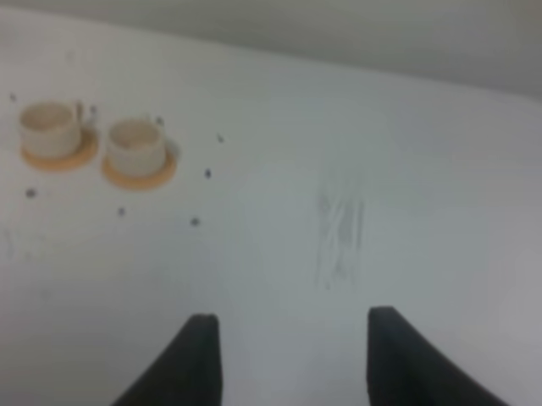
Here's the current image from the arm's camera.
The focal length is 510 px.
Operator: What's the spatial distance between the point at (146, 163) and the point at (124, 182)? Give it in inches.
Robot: approximately 1.2 inches
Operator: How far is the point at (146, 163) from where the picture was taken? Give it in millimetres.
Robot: approximately 512 millimetres
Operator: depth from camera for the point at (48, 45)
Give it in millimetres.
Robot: approximately 690 millimetres
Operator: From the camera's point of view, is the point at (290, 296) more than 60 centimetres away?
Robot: no
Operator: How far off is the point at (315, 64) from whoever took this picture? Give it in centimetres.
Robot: approximately 73.0 centimetres
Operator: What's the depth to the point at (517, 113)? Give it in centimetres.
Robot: approximately 69.1 centimetres
